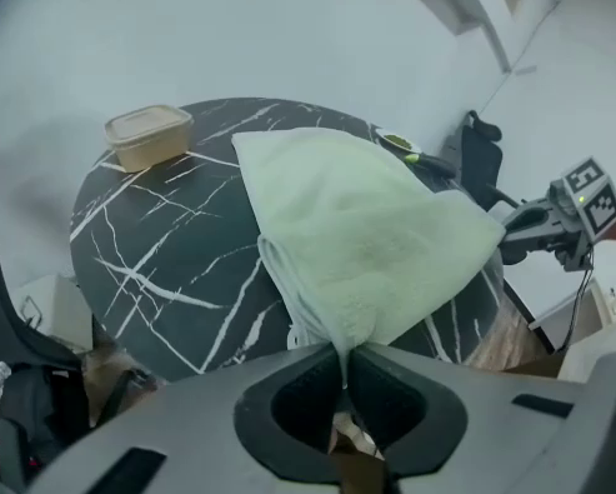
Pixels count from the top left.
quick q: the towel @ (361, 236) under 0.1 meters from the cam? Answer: No
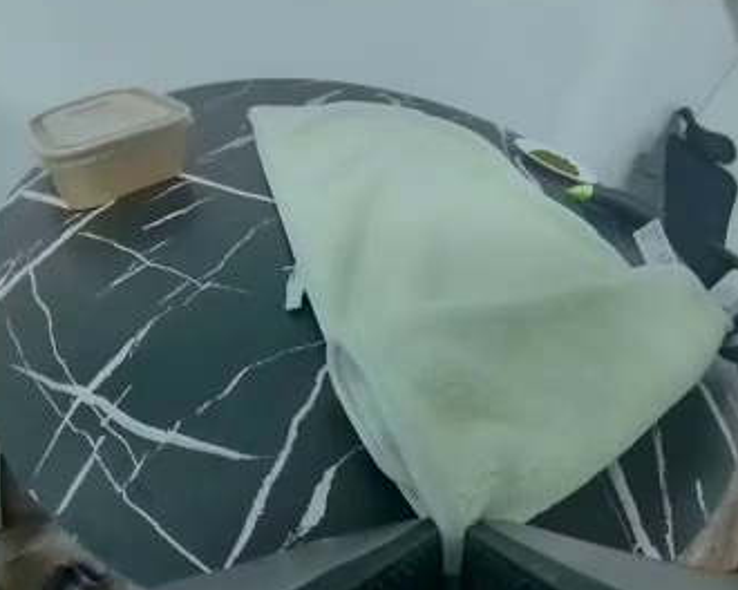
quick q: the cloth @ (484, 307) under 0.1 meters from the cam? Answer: No
